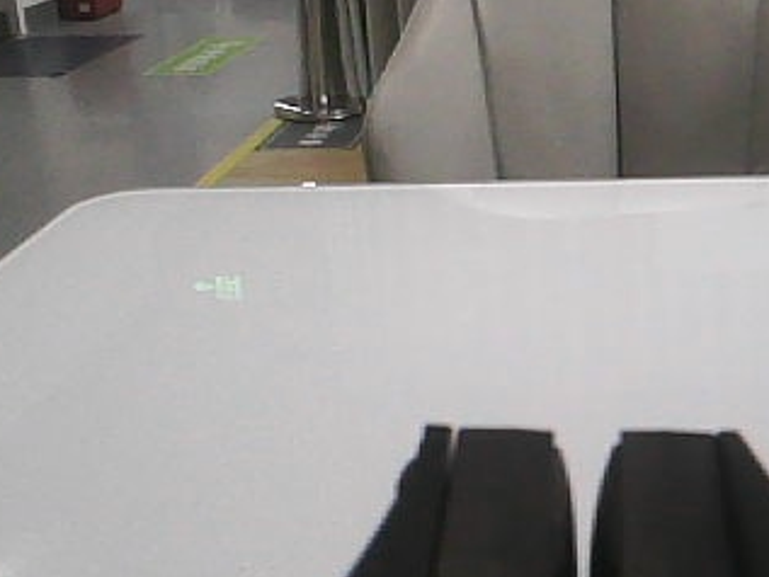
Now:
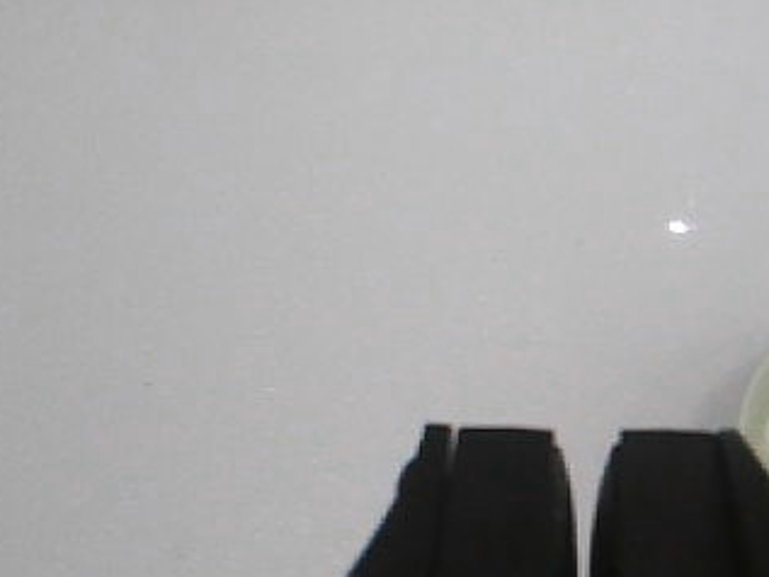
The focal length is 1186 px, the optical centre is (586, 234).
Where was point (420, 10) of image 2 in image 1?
[509, 253]
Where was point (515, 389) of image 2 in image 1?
hidden
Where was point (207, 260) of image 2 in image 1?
[299, 462]
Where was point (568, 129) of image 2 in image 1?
[658, 344]
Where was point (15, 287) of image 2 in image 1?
[109, 490]
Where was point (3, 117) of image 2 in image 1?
[110, 348]
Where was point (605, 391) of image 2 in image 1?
hidden
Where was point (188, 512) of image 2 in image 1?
out of view
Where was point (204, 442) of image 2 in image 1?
out of view
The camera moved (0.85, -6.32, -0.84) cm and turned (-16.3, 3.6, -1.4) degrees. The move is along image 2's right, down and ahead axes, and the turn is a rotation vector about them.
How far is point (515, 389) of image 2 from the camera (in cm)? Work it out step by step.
Match in image 1: hidden, so can't triangulate
Depth by eye ≈ 45.7 cm
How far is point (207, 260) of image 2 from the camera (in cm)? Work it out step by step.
Match in image 1: (299, 462)
Lens distortion: small
Without the rotation = (299, 462) rotated by (16.3, -3.6, 1.4) degrees = (221, 114)
Parallax in y = 114 − 260 = -146 px
Pixels from centre = 114 − 234 = -120 px
Depth = (focal length × move down − pixels from centre × move ahead) ÷ parallax = (1186 × (-6.32) − (-120) × (-0.84)) ÷ (-146) = (-7495.52 − 100.8) ÷ (-146) = -7596.32 ÷ (-146) = 52.0 cm
